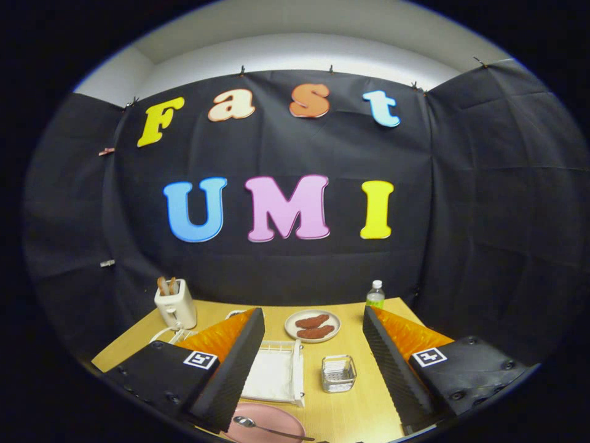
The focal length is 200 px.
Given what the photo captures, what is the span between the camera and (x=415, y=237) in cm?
87.3

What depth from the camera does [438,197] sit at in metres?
0.830

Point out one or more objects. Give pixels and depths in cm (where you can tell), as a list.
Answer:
- wooden bench [360, 406]
- pink plate [271, 424]
- white dish rack [274, 375]: 38.8 cm
- bottle [375, 295]: 56.5 cm
- small wire basket [338, 374]
- white toaster [176, 304]: 55.1 cm

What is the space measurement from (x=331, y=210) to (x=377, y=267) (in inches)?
14.98

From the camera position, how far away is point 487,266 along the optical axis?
0.540 meters

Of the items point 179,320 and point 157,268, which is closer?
point 179,320

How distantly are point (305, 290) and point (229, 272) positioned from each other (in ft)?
1.160

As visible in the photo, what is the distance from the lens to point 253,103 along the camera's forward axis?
78.4 centimetres

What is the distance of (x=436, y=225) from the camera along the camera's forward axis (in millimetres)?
847

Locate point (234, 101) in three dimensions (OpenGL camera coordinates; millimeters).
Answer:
(-312, 665, -782)

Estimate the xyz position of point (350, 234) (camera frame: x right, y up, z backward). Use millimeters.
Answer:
(239, -62, -852)

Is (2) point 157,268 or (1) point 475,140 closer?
(1) point 475,140

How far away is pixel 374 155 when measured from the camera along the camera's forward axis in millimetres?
831

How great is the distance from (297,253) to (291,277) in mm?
133

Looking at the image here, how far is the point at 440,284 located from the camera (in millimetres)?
782

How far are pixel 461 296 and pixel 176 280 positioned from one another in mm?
1280

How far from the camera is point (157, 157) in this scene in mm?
780
